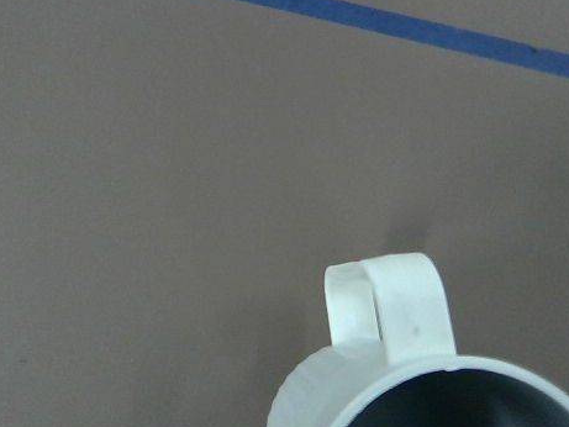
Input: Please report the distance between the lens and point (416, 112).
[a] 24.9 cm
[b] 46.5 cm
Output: a
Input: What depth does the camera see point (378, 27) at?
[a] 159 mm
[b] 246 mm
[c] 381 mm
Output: b
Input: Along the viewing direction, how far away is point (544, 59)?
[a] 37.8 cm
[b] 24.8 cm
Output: b
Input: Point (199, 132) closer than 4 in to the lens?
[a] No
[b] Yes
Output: a
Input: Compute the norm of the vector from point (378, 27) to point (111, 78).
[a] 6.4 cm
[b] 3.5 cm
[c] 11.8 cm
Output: c
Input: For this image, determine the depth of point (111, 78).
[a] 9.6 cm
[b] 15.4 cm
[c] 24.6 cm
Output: c
